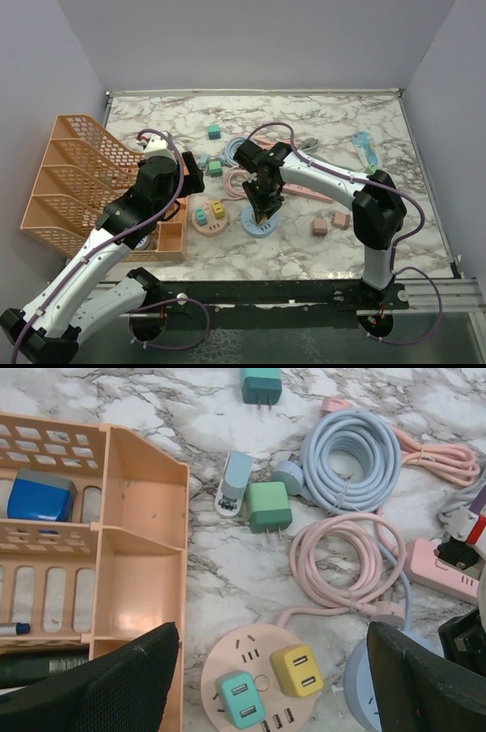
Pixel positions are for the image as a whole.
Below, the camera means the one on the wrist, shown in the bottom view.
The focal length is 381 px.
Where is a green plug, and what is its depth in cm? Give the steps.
Pixel: (269, 509)
Edges: (264, 482), (272, 531)
Span in pixels = √((272 − 264)² + (531 − 482)²) = 50 px
True span ≈ 5.0 cm
Depth = focal length × true span ÷ span in pixels = 381 × 5.0 ÷ 50 = 38.1 cm
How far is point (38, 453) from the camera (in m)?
0.320
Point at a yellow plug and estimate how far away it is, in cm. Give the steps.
Pixel: (297, 671)
Edges: (288, 647), (306, 696)
Span in pixels = √((306 − 288)² + (696 − 647)²) = 52 px
True span ≈ 4.2 cm
Depth = focal length × true span ÷ span in pixels = 381 × 4.2 ÷ 52 = 30.8 cm
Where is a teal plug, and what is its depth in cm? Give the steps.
Pixel: (237, 697)
Edges: (230, 673), (250, 726)
Span in pixels = √((250 − 230)² + (726 − 673)²) = 57 px
True span ≈ 4.2 cm
Depth = focal length × true span ÷ span in pixels = 381 × 4.2 ÷ 57 = 28.1 cm
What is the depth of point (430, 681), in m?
0.088
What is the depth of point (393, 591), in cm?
43.4
